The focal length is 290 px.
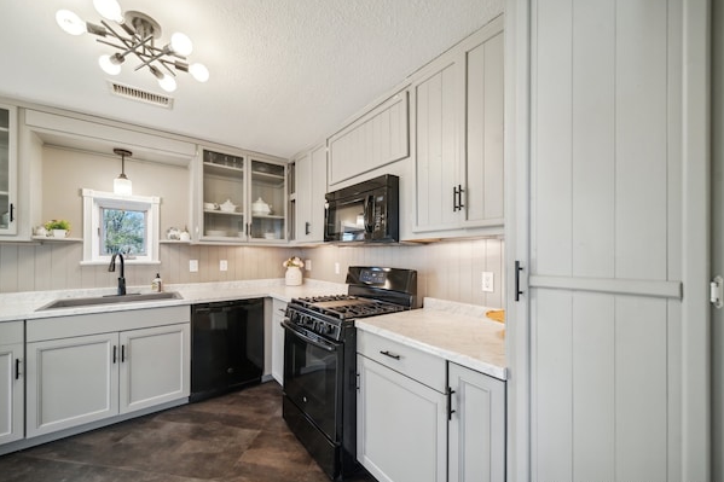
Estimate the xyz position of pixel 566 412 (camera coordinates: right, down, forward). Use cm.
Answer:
(61, 51, 83)

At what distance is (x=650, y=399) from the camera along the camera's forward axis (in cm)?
70

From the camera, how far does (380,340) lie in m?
1.50

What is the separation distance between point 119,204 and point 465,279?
3139 millimetres

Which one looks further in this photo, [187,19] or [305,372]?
[305,372]

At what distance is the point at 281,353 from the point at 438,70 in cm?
263

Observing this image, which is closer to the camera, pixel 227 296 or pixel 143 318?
pixel 143 318

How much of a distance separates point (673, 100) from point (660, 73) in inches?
3.3

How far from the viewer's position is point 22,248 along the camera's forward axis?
2.29 m

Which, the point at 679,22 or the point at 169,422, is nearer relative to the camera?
the point at 679,22

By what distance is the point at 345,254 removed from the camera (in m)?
2.87

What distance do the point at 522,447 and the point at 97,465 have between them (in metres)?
2.43

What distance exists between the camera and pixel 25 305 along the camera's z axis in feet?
7.05

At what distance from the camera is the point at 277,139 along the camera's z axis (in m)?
2.78

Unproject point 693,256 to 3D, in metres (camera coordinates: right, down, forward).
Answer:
(0.76, 0.04, 0.65)

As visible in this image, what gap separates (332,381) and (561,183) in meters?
1.48

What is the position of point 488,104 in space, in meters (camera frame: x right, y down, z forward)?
(0.61, -0.65, 1.38)

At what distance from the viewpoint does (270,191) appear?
3289 millimetres

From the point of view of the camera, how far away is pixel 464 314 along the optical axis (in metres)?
1.79

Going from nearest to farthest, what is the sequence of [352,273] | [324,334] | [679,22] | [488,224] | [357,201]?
[679,22], [488,224], [324,334], [357,201], [352,273]

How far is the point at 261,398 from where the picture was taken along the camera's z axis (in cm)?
260

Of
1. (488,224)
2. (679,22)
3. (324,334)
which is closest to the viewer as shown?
(679,22)

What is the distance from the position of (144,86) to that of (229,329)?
1983mm
